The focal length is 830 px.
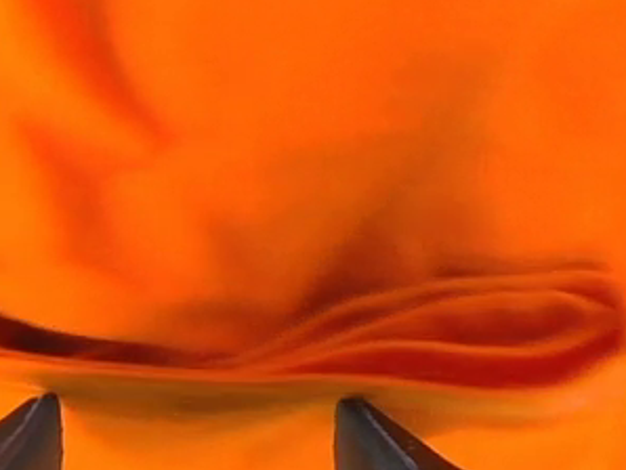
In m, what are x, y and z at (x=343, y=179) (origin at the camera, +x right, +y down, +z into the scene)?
(0.005, -0.009, 0.146)

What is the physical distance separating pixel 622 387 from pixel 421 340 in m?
0.036

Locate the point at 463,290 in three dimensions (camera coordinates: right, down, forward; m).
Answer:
(0.026, 0.010, 0.147)

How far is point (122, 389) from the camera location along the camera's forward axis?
0.529ft

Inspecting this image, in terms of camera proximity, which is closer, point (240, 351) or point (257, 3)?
point (257, 3)

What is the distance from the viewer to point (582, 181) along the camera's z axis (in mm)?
140

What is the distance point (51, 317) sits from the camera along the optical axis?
0.159 meters

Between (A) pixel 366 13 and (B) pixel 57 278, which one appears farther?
(B) pixel 57 278

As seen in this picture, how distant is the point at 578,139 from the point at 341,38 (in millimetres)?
41

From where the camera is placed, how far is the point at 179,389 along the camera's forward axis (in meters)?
0.159

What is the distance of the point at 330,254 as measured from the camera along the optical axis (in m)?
0.151

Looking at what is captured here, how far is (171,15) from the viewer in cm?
13.8

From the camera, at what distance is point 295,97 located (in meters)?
0.141

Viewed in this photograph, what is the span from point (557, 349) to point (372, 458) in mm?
45

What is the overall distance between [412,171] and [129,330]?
0.062 meters

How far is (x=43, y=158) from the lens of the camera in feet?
0.484

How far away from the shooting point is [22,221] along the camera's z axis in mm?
151

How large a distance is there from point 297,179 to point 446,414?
51 millimetres

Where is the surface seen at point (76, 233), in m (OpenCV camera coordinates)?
(-0.045, 0.000, 0.153)

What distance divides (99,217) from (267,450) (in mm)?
60
